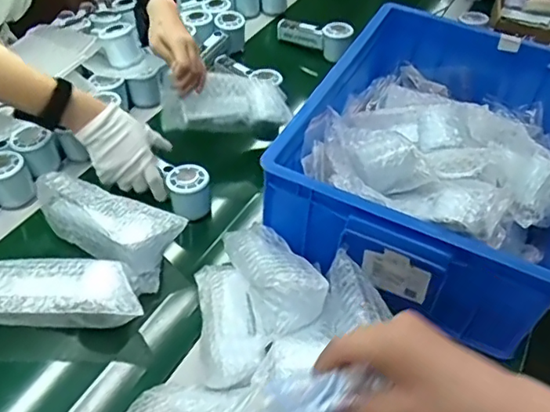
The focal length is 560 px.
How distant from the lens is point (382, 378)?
0.33 meters

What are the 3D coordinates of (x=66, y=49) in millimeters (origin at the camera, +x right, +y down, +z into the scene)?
(-346, -260, 924)

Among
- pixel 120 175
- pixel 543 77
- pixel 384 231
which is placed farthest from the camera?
pixel 543 77

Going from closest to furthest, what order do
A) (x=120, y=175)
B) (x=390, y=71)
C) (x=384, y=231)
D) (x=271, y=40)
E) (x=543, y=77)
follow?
(x=384, y=231) → (x=120, y=175) → (x=543, y=77) → (x=390, y=71) → (x=271, y=40)

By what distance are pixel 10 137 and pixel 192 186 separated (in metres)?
0.28

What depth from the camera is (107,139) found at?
2.395 ft

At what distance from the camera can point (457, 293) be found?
627 millimetres

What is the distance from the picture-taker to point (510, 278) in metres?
0.56

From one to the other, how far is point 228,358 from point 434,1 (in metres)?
1.23

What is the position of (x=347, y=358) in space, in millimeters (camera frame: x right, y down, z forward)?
(45, 94, 343)

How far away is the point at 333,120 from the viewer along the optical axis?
2.404 feet

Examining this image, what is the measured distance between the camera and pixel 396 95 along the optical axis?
0.80 m

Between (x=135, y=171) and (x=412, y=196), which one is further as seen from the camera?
(x=135, y=171)

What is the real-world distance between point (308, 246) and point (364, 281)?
10.3 centimetres

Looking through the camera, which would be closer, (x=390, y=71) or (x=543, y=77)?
(x=543, y=77)

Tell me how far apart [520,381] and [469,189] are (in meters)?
0.28

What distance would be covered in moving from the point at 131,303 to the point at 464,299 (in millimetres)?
374

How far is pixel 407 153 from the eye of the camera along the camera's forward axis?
611 millimetres

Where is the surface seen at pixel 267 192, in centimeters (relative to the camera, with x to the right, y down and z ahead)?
(-0.9, -1.6, 64.2)

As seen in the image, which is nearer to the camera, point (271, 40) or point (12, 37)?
point (12, 37)

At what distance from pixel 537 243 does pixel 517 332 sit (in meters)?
0.11

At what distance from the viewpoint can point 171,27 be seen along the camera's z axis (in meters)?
0.78

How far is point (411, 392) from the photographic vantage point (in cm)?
32.6
